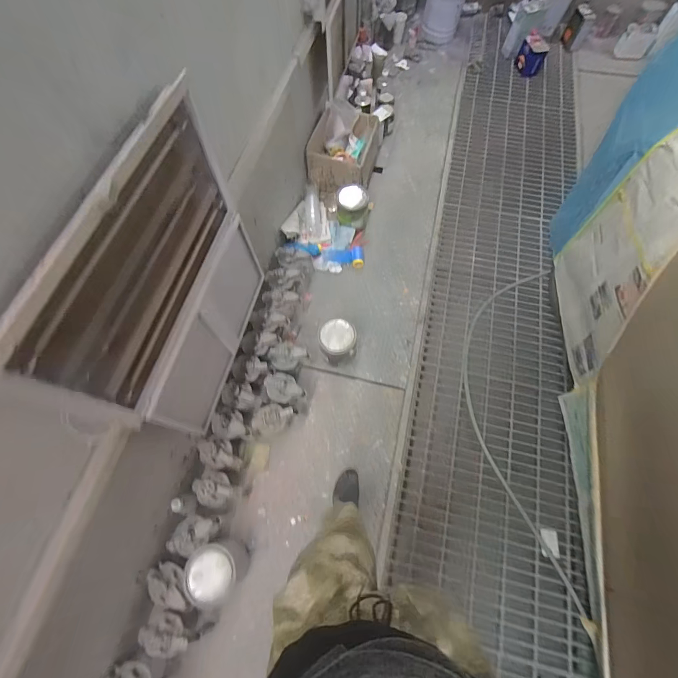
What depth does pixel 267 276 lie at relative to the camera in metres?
1.422

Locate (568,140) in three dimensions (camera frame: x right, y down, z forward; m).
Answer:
(1.409, -1.224, 2.011)

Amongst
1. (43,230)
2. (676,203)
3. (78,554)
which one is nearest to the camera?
(43,230)

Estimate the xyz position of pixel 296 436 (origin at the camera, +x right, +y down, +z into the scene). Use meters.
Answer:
(-0.178, 0.402, 1.355)

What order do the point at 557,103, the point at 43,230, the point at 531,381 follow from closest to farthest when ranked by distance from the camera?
the point at 43,230 < the point at 531,381 < the point at 557,103

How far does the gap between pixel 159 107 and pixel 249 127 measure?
53.0cm

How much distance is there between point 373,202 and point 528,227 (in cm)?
84.7

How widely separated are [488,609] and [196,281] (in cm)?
146.8

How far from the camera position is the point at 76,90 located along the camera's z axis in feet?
1.792

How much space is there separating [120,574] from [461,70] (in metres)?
3.097

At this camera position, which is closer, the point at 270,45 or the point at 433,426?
the point at 270,45

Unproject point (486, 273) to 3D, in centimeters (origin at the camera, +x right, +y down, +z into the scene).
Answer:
(72.7, -32.5, 160.8)

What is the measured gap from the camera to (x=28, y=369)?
502mm

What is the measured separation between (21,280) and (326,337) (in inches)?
36.12

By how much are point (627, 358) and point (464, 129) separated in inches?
68.02

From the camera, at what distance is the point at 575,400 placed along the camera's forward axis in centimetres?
125.1

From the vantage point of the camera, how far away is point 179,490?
1.127 meters

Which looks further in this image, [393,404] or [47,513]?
[393,404]

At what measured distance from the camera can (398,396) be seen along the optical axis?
1.429 metres

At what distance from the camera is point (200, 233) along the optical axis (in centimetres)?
86.3

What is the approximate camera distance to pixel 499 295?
164.2 cm

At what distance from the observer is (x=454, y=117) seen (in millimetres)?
2051
